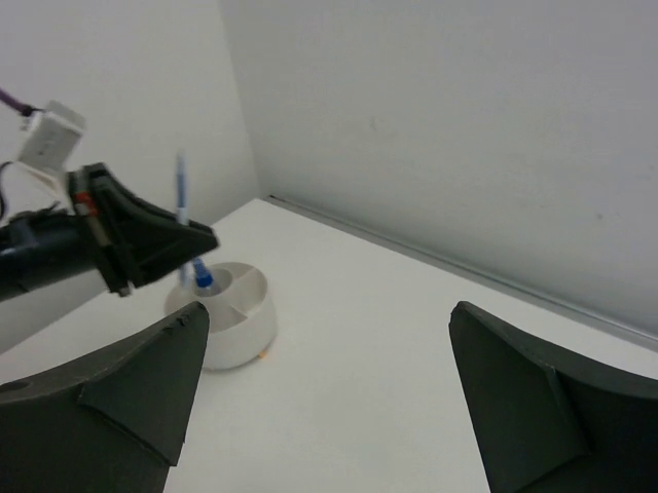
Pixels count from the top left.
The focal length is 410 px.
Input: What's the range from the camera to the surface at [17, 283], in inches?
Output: 12.2
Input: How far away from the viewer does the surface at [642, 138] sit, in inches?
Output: 19.4
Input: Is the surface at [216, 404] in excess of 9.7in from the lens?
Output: yes
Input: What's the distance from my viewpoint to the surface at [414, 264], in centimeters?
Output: 72.6
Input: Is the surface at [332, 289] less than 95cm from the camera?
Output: yes
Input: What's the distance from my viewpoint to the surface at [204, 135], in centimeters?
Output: 88.2
